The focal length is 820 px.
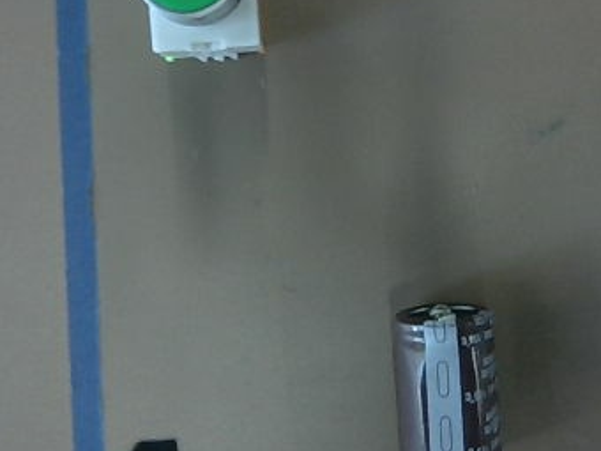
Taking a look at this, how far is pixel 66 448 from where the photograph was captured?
11.11 inches

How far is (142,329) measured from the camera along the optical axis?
0.910ft

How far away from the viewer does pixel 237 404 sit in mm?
279

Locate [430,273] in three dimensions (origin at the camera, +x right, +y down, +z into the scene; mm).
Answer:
(43, 16, 272)

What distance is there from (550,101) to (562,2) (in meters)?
0.033

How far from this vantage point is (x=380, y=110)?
0.267m

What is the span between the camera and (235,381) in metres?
0.278

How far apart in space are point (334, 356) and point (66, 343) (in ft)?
0.290

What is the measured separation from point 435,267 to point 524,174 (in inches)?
1.69

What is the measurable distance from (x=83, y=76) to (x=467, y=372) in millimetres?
155

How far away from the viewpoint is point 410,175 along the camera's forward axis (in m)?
0.269

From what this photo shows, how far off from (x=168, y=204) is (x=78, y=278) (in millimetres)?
38

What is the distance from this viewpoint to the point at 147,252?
27.5 cm

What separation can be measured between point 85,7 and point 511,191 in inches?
6.01

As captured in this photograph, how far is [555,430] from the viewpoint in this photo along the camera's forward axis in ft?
0.903

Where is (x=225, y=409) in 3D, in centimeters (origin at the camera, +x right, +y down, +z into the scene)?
(-2.4, 6.0, 27.9)

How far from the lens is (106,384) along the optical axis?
280mm

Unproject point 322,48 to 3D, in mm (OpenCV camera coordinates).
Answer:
(7, -58, 266)
